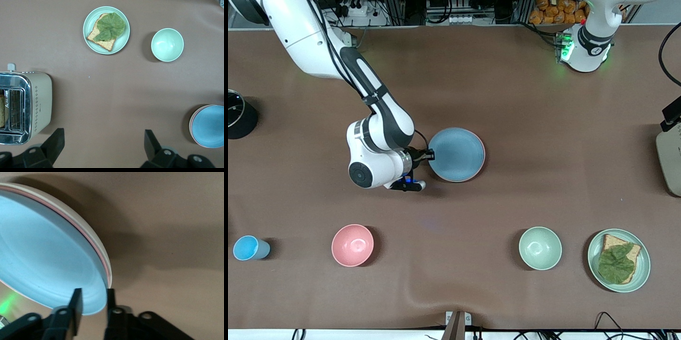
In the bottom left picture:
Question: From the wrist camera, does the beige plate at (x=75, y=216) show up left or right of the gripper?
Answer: left

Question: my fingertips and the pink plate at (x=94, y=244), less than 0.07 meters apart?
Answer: yes

